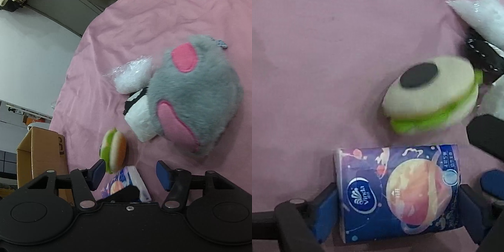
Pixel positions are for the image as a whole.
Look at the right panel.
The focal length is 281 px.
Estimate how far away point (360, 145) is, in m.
0.16
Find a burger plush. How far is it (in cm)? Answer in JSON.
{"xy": [433, 94], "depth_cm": 15.3}
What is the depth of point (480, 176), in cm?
18.8
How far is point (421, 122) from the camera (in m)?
0.16
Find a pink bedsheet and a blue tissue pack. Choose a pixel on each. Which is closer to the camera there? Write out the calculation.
Pink bedsheet: pixel (310, 23), depth ≈ 16.4 cm
Blue tissue pack: pixel (395, 191), depth ≈ 13.6 cm
Depths: 13.6 < 16.4
Closer: blue tissue pack
